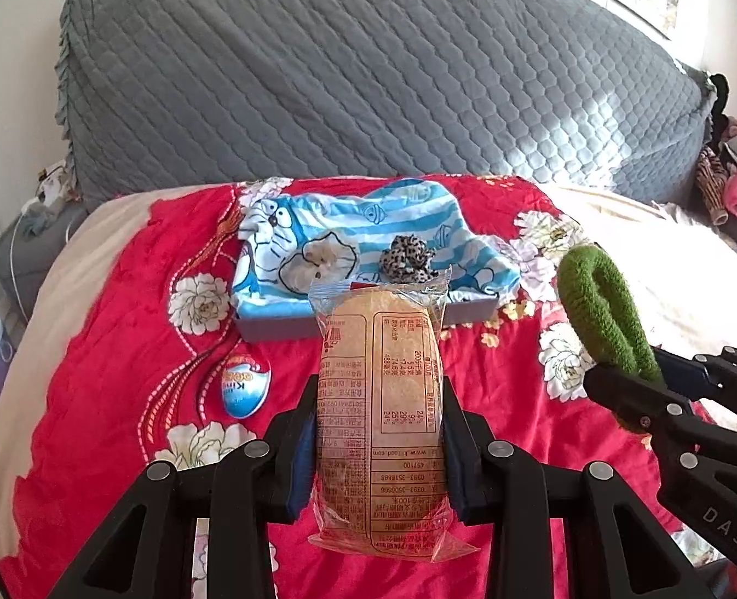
The grey tray at <273, 328> is how far from the blue-and-white egg-shaped packet at <246, 387> in cm?

~8.2 cm

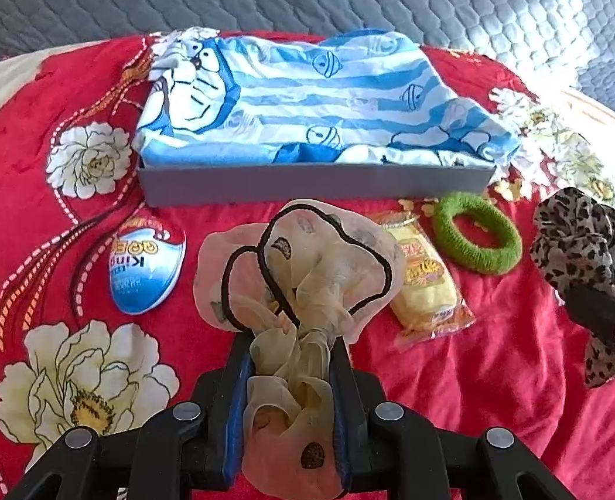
The sheer cream scrunchie at <297, 268> is how far from the blue-and-white striped cartoon cloth at <309, 92> in cm?

~32.4 cm

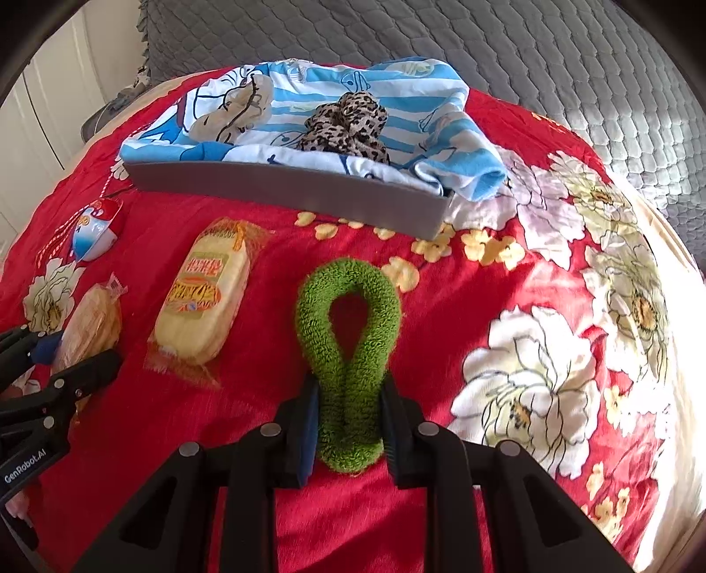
The grey tray at <287, 189> is how far from the blue cartoon cloth at <396, 88> in cm?

~19.8 cm

